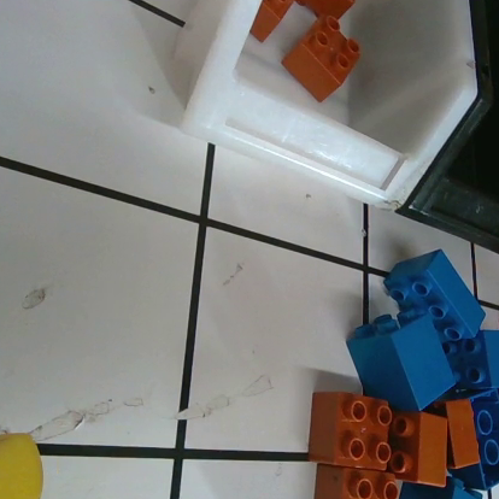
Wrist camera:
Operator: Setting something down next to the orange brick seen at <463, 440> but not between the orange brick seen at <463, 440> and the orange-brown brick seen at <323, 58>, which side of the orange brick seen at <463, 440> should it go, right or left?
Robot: right
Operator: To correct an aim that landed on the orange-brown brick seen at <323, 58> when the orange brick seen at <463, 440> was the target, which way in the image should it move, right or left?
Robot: right
